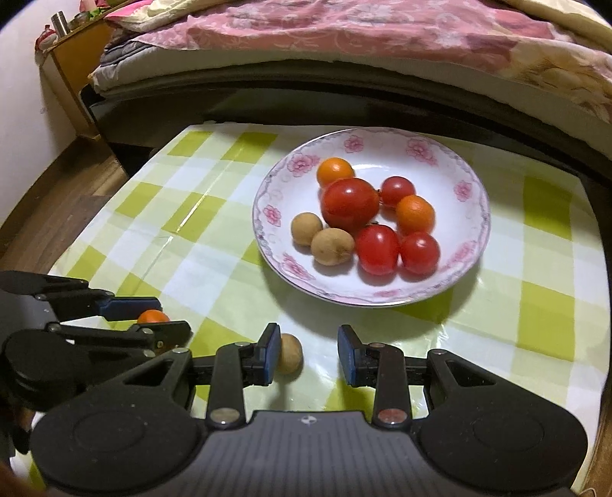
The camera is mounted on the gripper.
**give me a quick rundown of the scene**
A white plate with pink flowers holds red, orange and brown round items on a table with a green and white checked cover. Two black grippers reach in from the bottom and left, each near a small round item. A bed with pink floral bedding is behind the table.

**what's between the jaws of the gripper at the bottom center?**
a small round brown item

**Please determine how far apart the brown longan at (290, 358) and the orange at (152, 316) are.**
10.0 centimetres

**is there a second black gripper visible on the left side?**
Yes, another black gripper comes in from the left edge.

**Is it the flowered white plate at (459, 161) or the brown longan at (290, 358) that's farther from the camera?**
the flowered white plate

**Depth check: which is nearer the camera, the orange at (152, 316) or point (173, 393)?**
point (173, 393)

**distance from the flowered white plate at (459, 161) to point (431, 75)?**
8.8 centimetres

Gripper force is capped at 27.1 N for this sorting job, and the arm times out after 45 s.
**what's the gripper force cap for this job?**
27.1 N

